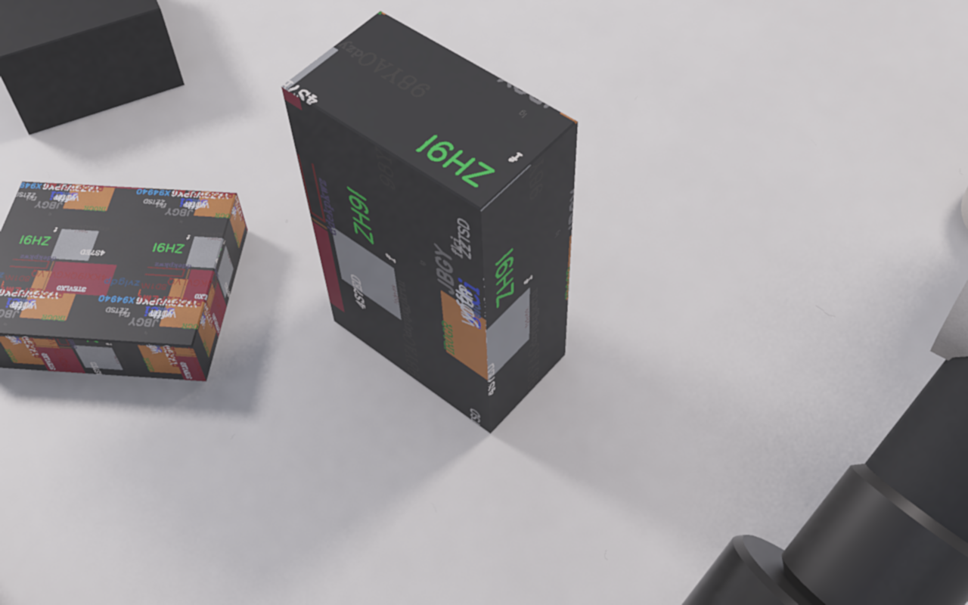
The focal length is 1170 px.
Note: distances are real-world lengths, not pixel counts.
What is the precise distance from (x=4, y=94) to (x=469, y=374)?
1.224 ft

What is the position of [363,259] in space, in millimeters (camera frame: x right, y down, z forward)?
(-55, -20, 529)

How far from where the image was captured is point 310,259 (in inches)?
24.85

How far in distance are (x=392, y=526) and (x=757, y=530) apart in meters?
0.17

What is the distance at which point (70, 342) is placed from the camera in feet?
1.86

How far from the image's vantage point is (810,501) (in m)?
0.54

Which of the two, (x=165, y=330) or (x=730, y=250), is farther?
(x=730, y=250)

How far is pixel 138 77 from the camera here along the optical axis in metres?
0.69

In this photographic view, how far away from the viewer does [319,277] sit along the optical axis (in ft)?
2.05

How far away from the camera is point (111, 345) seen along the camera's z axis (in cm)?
56.6

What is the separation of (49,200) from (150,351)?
114mm

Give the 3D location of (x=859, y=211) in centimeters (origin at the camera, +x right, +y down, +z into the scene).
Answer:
(20.6, -5.0, 64.1)

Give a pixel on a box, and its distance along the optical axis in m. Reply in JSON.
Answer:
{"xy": [116, 279], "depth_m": 0.585}

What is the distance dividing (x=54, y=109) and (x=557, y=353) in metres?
0.34

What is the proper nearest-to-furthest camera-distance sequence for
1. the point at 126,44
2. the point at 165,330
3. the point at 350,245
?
the point at 350,245
the point at 165,330
the point at 126,44

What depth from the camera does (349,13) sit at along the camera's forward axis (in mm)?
748

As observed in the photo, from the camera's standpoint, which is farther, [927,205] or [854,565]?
[927,205]

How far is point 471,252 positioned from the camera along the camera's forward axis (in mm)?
456
